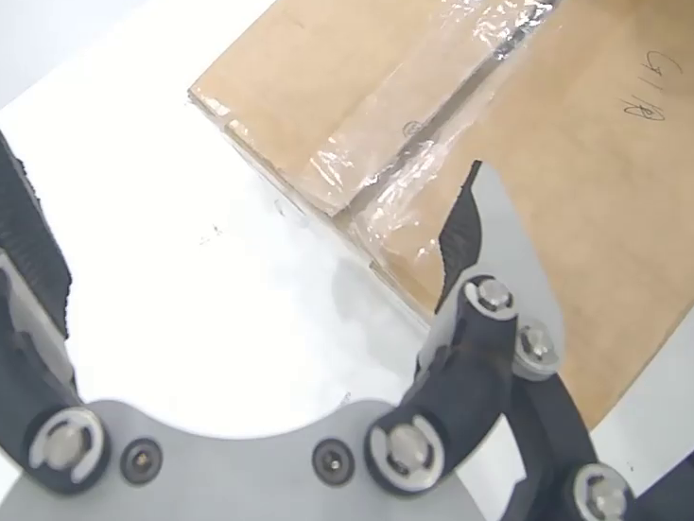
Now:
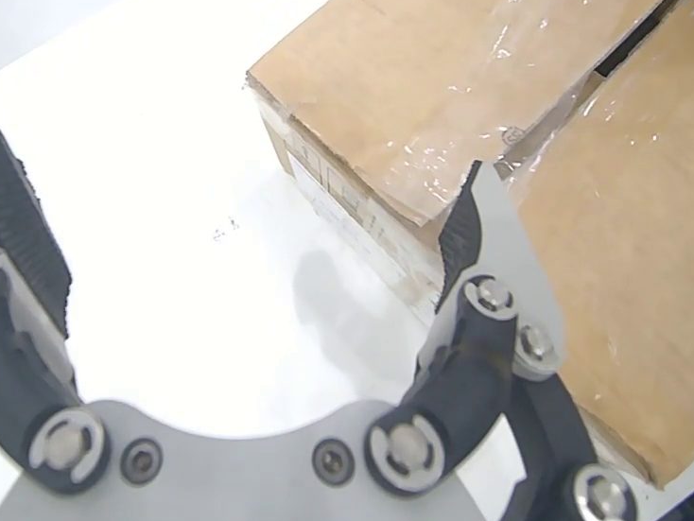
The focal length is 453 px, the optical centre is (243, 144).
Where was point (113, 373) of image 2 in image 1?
[115, 377]
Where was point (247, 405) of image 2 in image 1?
[236, 398]
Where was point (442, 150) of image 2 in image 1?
[348, 148]
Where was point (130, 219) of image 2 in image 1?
[123, 234]
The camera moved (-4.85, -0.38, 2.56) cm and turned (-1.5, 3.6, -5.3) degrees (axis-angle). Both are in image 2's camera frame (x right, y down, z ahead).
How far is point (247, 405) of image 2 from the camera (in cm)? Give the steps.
In image 1: (236, 398)
Lens distortion: small
Corrected for the turn = (236, 398) rotated by (1.5, -3.6, 5.3) degrees = (185, 381)
Disparity in x = 185 - 247 = -62 px
Pixels from centre = 185 - 243 = -58 px
Depth = (focal length · move right - pixels from centre · move ahead) / disparity = (453 · (-4.85) - (-58) · 2.56) / (-62) = (-2197.05 - (-148.48)) / (-62) = -2048.57 / (-62) = 33.0 cm
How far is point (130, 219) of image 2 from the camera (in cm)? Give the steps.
In image 1: (123, 234)
Lens distortion: small
Corrected for the turn = (123, 234) rotated by (1.5, -3.6, 5.3) degrees = (85, 210)
Disparity in x = 85 - 130 = -45 px
Pixels from centre = 85 - 243 = -158 px
Depth = (focal length · move right - pixels from centre · move ahead) / disparity = (453 · (-4.85) - (-158) · 2.56) / (-45) = (-2197.05 - (-404.48)) / (-45) = -1792.57 / (-45) = 39.8 cm
